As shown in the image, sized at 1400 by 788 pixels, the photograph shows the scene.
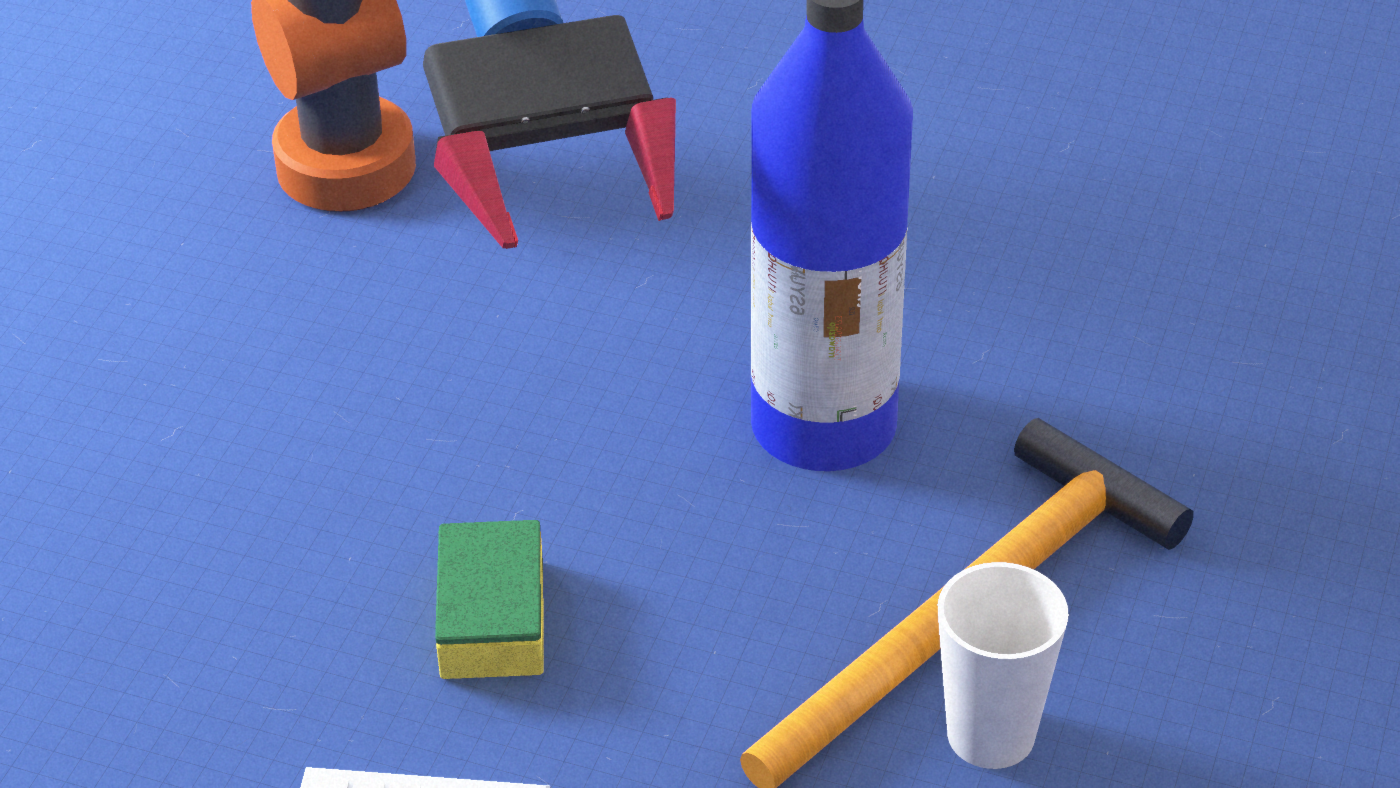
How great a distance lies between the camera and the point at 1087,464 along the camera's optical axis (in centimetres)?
157.8

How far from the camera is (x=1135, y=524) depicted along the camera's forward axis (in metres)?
1.560

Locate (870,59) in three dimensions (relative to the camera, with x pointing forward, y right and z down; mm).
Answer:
(1449, 91, -178)

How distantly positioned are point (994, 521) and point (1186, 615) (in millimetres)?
126

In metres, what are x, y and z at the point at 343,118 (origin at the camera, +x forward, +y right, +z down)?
(1.763, -0.230, -0.178)

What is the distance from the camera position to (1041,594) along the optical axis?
1417 mm

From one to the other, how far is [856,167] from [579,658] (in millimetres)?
310

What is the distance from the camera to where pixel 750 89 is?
6.190 feet

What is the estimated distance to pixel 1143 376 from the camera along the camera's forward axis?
166.9 centimetres

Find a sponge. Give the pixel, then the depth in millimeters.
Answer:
(489, 599), 1493 millimeters

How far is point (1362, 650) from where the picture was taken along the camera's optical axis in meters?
1.505

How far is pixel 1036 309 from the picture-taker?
1.716 meters

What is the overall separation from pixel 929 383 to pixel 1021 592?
26.7cm

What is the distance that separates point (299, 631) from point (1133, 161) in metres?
0.660

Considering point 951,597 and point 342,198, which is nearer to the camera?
point 951,597

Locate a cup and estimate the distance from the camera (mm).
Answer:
(994, 684), 1390 mm

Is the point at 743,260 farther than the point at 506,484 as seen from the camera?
Yes

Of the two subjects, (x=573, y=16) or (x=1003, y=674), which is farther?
(x=573, y=16)

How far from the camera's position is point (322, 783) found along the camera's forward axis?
1424mm
